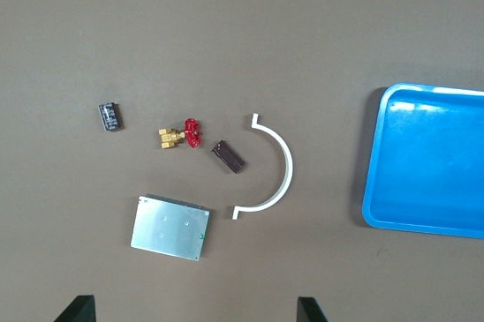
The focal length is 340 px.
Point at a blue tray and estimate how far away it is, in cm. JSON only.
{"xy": [431, 183], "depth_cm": 65.0}
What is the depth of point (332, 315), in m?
0.695
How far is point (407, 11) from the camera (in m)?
0.602
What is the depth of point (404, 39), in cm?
61.0
